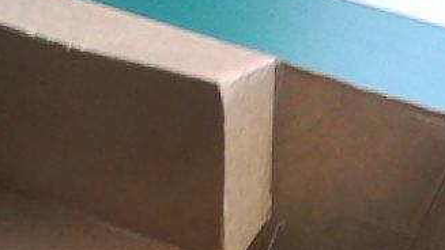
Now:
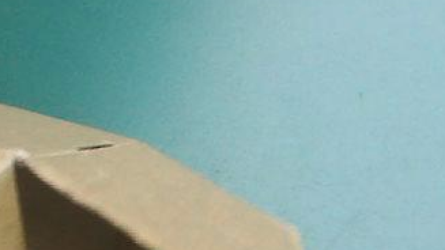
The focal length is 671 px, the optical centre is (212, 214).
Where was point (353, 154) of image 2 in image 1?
hidden
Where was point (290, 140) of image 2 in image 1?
hidden
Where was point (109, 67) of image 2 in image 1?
hidden
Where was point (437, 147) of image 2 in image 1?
out of view
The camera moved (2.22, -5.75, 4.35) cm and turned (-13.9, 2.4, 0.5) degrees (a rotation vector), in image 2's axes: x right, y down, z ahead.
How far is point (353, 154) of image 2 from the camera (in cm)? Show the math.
Same point in image 1: hidden, so can't triangulate
Depth ≈ 45.7 cm
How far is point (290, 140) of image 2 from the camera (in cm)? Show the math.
Same point in image 1: hidden, so can't triangulate
Depth ≈ 45.7 cm
